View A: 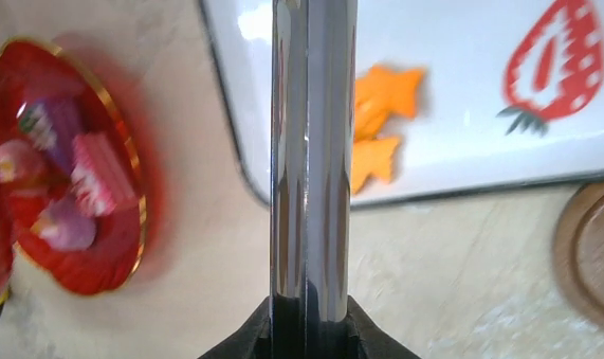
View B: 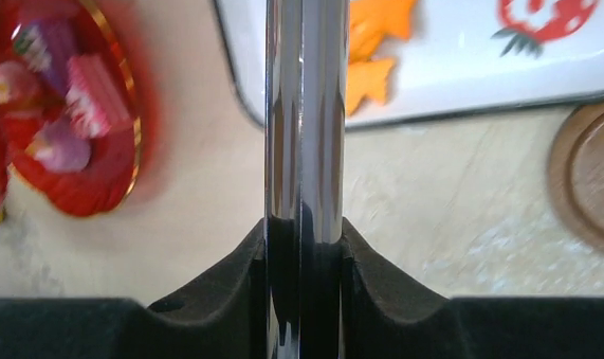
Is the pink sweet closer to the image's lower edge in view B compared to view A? no
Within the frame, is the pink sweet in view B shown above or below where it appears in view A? above
